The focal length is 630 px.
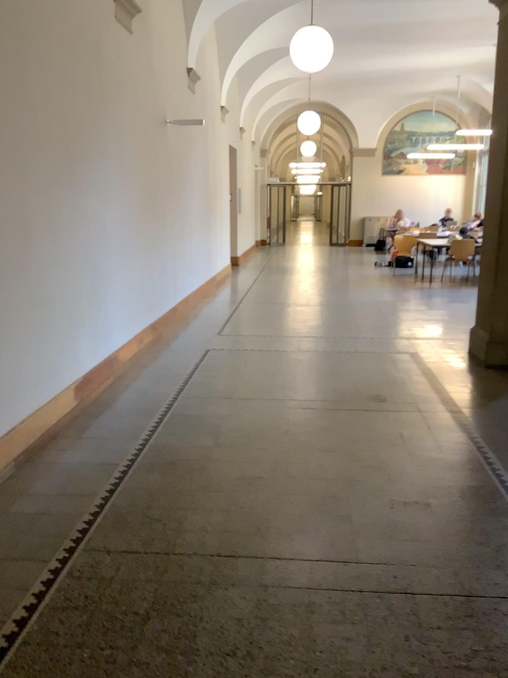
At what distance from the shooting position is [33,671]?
2003 millimetres

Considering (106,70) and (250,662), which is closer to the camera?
(250,662)

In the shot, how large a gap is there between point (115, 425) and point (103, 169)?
2.02 m

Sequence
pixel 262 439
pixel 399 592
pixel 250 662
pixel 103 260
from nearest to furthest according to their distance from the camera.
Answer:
pixel 250 662
pixel 399 592
pixel 262 439
pixel 103 260

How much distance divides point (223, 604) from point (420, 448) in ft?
6.39

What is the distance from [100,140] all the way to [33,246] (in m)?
1.43

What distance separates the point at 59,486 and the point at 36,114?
87.7 inches

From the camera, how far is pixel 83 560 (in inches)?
103

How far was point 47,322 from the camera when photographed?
160 inches

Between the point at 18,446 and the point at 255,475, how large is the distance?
1.46m

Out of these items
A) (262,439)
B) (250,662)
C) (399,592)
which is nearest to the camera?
(250,662)

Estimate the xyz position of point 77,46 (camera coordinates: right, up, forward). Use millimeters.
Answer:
(-1259, 2080, 4467)

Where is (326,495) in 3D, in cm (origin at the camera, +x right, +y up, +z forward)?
(38, -82, 325)

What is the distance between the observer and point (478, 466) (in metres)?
3.64

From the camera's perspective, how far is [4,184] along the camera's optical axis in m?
3.45

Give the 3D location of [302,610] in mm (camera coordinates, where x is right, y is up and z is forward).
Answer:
(183, -1012, 2330)

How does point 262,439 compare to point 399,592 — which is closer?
point 399,592

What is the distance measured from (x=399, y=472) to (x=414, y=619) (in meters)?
1.32

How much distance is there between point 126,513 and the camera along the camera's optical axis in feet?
9.94

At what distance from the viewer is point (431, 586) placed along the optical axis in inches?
97.2

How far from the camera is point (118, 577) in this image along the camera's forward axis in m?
2.51

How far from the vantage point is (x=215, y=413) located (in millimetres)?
4473
